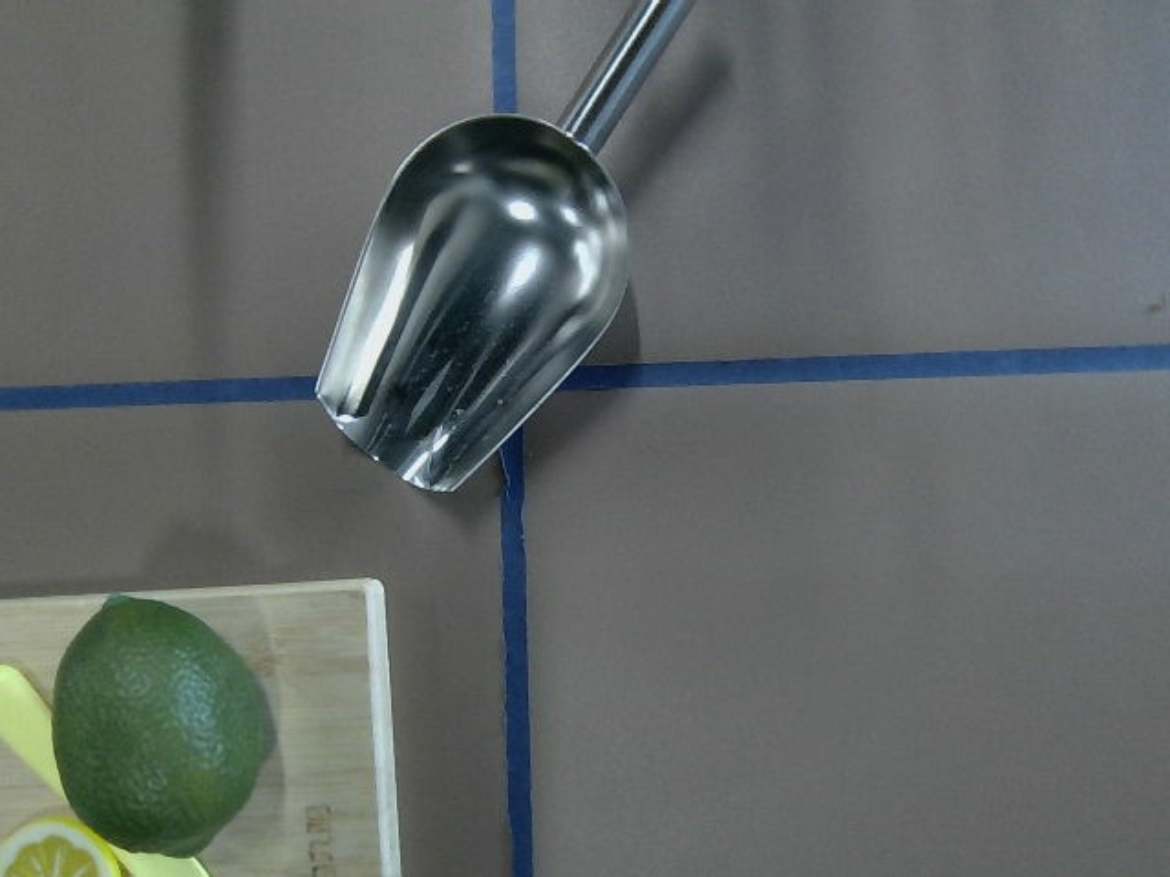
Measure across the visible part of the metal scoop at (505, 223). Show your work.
True size ~ 9.4 cm
Edge pixels: (394, 181), (628, 271)
Size in pixels = sqrt((628 - 394)**2 + (271 - 181)**2) = 251 px
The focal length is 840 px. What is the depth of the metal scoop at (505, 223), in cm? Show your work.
Depth = focal length * true size / size in pixels = 840 * 9.4 / 251 = 31.5 cm
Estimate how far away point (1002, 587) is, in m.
0.338
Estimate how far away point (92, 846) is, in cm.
33.2
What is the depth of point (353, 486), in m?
0.355
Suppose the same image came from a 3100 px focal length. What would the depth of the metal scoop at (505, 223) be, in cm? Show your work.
Depth = focal length * true size / size in pixels = 3100 * 9.4 / 251 = 116.1 cm
